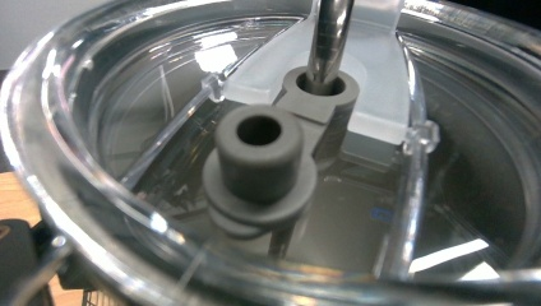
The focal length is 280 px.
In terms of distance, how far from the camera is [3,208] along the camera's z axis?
292mm

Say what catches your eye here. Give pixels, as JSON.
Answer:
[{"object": "grey stopper", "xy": [258, 163]}, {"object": "clear plastic lid", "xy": [77, 191]}, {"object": "metal straw", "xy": [328, 38]}]
